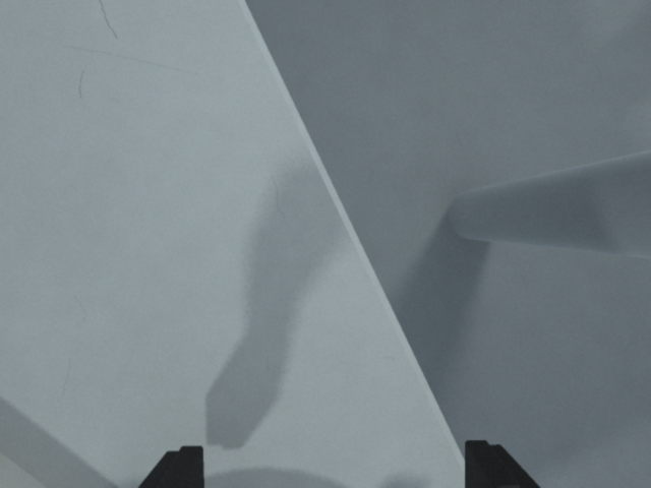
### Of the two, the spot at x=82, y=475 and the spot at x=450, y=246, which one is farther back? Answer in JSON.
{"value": "spot at x=450, y=246"}

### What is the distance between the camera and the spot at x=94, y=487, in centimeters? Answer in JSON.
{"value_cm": 14.6}

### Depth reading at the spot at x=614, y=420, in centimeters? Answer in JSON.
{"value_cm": 92.8}

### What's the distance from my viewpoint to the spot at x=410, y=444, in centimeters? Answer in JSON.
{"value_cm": 14.7}

